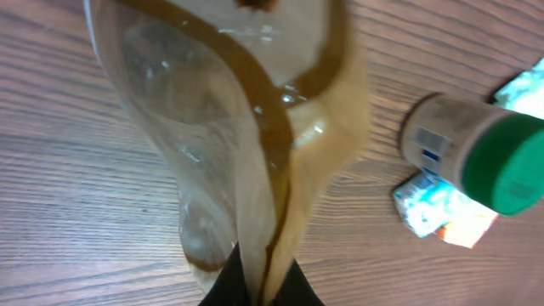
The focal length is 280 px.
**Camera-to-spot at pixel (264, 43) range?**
17cm

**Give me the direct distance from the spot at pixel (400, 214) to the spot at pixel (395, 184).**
3cm

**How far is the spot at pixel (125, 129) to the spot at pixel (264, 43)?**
10cm

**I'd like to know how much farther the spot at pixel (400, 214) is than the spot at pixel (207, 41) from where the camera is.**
10cm

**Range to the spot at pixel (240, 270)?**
7cm

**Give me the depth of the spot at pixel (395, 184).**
26cm

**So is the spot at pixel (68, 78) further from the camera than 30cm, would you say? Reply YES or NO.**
NO

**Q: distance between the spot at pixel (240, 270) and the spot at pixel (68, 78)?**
14cm

